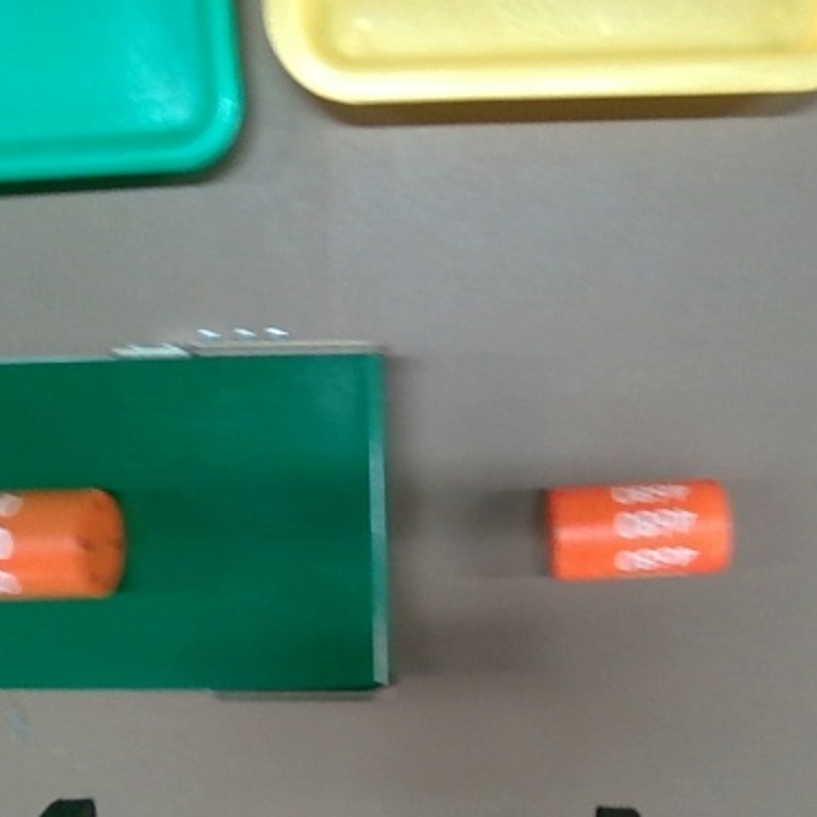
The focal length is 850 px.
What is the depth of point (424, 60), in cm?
37.7
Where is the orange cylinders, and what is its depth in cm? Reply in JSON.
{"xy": [638, 529], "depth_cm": 38.1}
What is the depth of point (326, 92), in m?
0.363
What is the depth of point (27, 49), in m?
0.385
